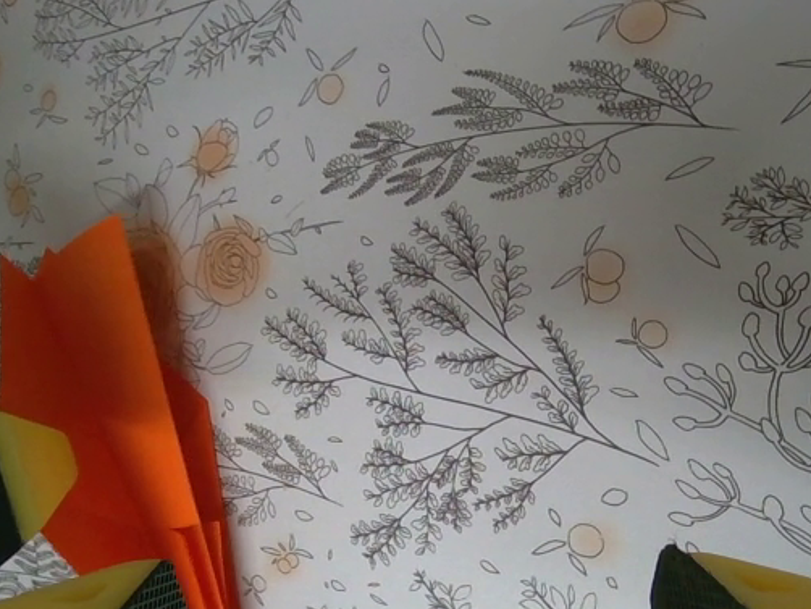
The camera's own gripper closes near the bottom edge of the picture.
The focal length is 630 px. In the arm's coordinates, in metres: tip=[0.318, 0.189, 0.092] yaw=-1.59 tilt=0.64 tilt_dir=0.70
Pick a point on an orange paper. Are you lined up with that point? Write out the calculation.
Orange paper: pixel (83, 373)
Spot straight below the gripper: (553, 487)
Error right in the image ≈ -0.165 m
Error up in the image ≈ 0.032 m
Image right, in the arm's axes = (cos(yaw), sin(yaw)) = (cos(-1.59), sin(-1.59)) = (-0.019, -1.000)
Image up, in the arm's axes = (-sin(yaw), cos(yaw)) = (1.000, -0.019)
Move = error right × image right + error up × image up = -0.165 × (-0.019, -1.000) + 0.032 × (1.000, -0.019) = (0.035, 0.164) m
Goal = tip + move = (0.318, 0.189) + (0.035, 0.164) = (0.353, 0.353) m
Length of the move = √(0.035² + 0.164²) = 0.168 m
Lined up (within 0.02 m)? 0.168 ≥ 0.02, so no
